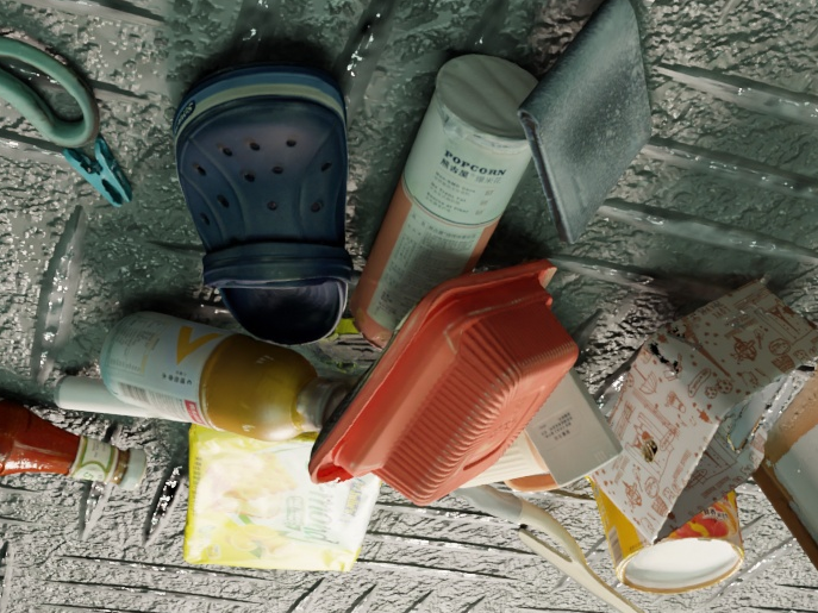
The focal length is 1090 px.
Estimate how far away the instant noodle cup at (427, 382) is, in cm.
71.4
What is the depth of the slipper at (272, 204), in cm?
68.1
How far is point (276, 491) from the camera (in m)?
0.890
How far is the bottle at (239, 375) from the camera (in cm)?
75.3
